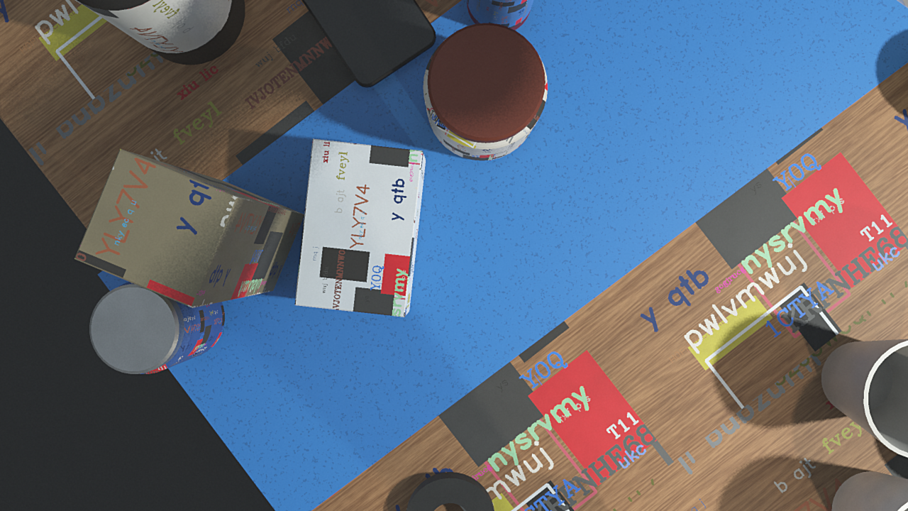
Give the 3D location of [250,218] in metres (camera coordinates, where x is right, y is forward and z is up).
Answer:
(-0.123, 0.522, 0.022)

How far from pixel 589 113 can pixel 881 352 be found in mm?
275

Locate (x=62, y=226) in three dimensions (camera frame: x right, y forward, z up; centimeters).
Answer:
(-70.2, 154.6, 5.3)

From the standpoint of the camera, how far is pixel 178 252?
47.5cm

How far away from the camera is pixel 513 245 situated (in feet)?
2.26

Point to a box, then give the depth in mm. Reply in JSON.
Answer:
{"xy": [186, 233], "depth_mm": 475}

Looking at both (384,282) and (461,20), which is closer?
(384,282)

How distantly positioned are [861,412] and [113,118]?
60.3 centimetres

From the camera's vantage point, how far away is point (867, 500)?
0.63 meters

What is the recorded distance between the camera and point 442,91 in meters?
0.59

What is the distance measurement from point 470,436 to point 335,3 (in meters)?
0.36

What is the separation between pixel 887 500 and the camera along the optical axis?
60.9cm

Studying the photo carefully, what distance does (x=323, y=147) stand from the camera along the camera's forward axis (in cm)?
62.1

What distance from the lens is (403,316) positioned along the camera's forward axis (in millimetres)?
621

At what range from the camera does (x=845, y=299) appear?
2.262 feet

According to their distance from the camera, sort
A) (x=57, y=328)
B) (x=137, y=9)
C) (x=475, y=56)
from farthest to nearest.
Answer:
1. (x=57, y=328)
2. (x=475, y=56)
3. (x=137, y=9)

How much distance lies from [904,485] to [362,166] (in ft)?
1.48

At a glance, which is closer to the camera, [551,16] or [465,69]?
[465,69]
